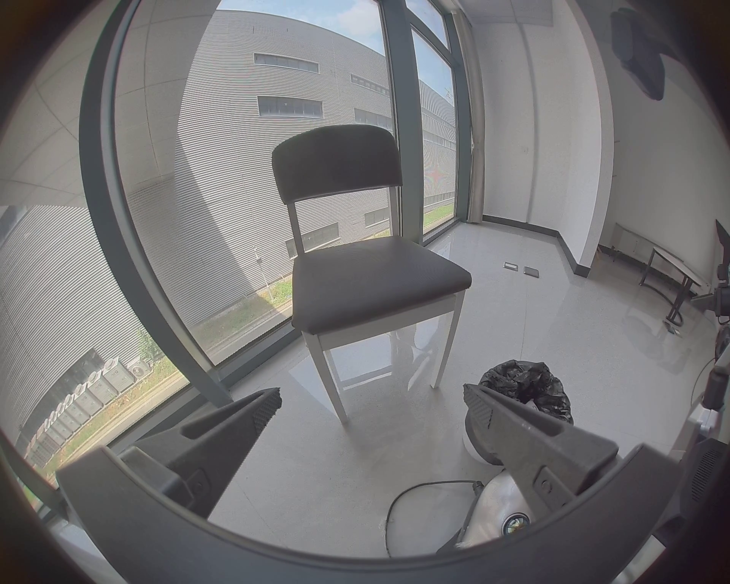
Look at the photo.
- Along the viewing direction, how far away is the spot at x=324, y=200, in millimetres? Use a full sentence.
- The camera is separated from the spot at x=324, y=200 by 882mm.
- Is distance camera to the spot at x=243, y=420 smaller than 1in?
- No.
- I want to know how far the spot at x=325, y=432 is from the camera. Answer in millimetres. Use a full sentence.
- The z-distance from the camera to the spot at x=325, y=432 is 526mm.
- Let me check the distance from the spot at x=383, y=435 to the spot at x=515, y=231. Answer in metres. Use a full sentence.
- The segment joining the spot at x=383, y=435 and the spot at x=515, y=231 has a length of 2.678m.
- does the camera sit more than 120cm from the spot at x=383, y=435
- No.
